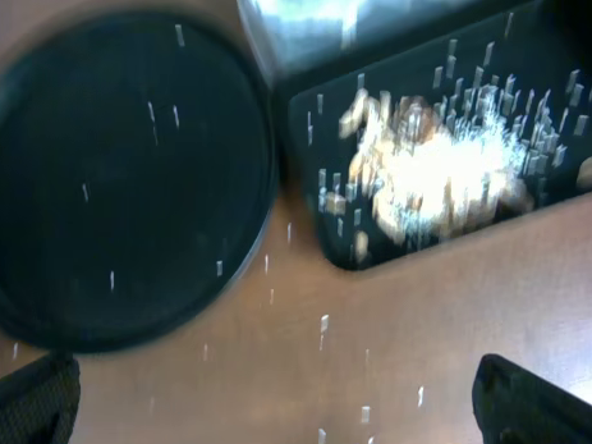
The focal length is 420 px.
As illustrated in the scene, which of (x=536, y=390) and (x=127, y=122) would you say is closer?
(x=536, y=390)

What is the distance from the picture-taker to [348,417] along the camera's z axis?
1.087ft

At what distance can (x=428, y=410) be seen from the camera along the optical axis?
0.324 metres

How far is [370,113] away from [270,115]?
8.9cm

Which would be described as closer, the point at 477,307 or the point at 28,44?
the point at 477,307

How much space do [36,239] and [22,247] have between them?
0.018m

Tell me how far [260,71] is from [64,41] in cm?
23.4

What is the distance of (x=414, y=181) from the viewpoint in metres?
0.352

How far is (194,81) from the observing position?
1.347 feet

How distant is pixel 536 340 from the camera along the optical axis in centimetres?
32.2

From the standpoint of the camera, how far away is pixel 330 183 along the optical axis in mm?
368

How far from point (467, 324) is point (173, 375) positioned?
250mm

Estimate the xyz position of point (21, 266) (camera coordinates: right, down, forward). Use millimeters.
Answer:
(-277, 45, 401)

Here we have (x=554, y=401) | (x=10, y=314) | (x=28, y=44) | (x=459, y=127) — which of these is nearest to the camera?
(x=554, y=401)

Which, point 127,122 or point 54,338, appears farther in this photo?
point 127,122

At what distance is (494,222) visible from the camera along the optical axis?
34.0 centimetres

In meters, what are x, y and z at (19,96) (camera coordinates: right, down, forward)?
(-0.309, -0.140, 0.444)

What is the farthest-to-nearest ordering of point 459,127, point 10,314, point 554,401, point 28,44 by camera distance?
point 28,44
point 10,314
point 459,127
point 554,401

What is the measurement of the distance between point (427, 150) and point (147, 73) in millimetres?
288

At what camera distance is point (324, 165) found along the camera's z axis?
373mm

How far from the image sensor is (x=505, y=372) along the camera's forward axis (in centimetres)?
8.5

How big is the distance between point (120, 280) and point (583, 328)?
0.385 metres

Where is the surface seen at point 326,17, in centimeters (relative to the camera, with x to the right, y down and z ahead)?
(2.8, -19.0, 38.6)
